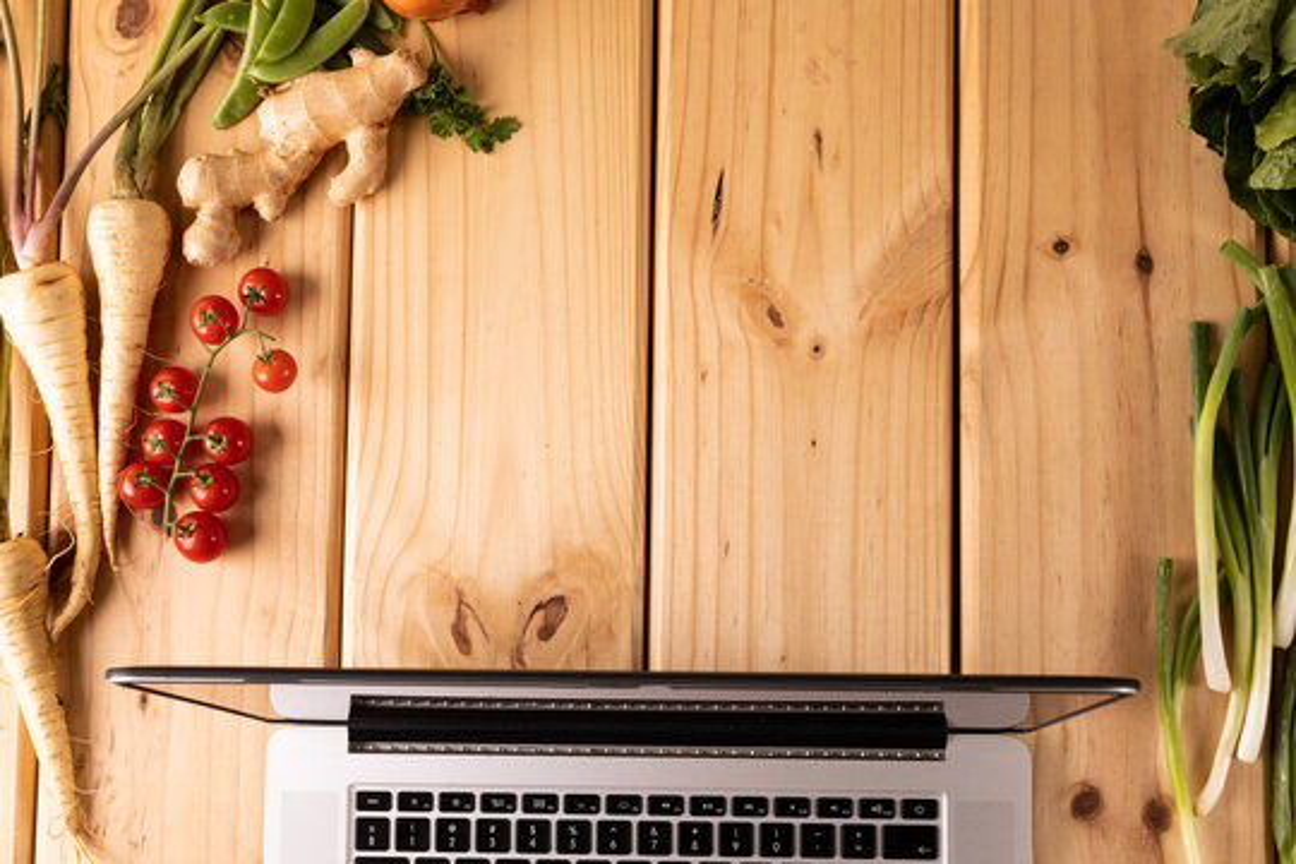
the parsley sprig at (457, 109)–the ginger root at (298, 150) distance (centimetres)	7.1
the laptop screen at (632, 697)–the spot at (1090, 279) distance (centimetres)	27.6
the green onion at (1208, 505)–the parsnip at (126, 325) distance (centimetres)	47.3
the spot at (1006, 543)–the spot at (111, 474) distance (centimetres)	39.2
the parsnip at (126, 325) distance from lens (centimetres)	80.9
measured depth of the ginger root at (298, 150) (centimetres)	80.9
